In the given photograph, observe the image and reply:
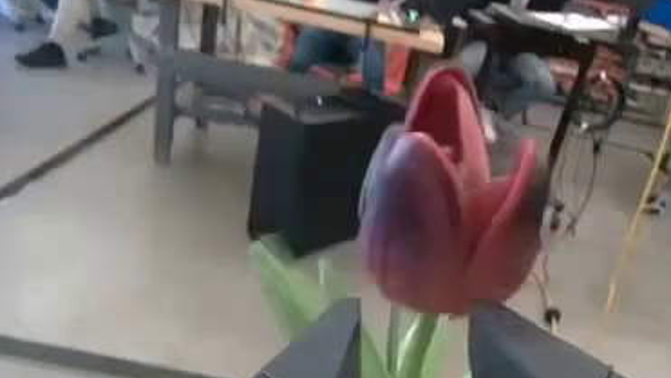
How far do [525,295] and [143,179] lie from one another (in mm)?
1708

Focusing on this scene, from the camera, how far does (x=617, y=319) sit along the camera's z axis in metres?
2.258

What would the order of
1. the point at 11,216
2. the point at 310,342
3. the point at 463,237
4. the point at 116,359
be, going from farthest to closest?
the point at 11,216 > the point at 116,359 > the point at 463,237 > the point at 310,342

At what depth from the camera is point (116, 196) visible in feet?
8.138

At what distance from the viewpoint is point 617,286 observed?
250.4cm

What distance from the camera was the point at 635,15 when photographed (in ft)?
8.284

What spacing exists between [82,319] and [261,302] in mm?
544

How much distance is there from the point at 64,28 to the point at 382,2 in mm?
2274

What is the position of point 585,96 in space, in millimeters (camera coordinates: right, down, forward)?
(1334, -493, 3096)

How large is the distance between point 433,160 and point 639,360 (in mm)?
2283

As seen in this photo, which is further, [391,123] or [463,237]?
[391,123]

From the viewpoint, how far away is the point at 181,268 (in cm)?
209.1

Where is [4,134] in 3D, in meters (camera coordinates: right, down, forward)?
(-1.524, -0.246, 2.828)

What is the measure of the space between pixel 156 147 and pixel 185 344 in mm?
1352

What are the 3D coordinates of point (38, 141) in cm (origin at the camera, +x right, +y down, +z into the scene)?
(-136.4, -21.3, 281.6)

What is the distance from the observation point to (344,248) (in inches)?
95.77

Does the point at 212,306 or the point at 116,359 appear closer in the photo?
the point at 116,359

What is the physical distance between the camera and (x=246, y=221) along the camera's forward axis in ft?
7.855

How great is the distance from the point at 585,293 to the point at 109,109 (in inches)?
104.29

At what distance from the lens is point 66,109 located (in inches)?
128.06

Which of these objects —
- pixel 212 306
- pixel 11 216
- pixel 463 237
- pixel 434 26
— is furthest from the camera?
pixel 434 26

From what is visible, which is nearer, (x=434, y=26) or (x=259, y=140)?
(x=259, y=140)

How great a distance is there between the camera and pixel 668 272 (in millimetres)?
2728
